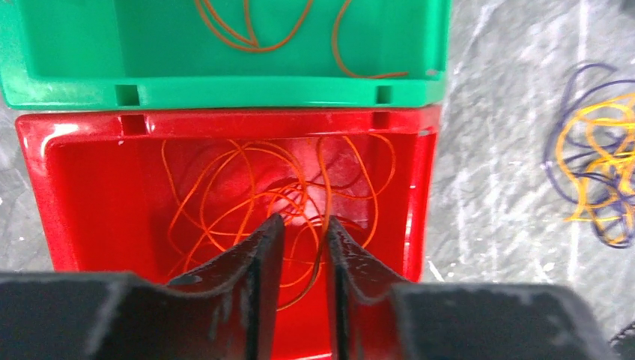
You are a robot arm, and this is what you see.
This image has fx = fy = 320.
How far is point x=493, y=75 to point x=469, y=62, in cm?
Looks like 2.1 cm.
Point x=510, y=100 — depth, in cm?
Roughly 22.5 cm from the viewpoint.
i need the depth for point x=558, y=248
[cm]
27.4 cm from the camera.
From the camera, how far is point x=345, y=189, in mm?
Roughly 215 mm.
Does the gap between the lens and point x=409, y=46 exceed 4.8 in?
yes
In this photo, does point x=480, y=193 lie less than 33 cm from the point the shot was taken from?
yes
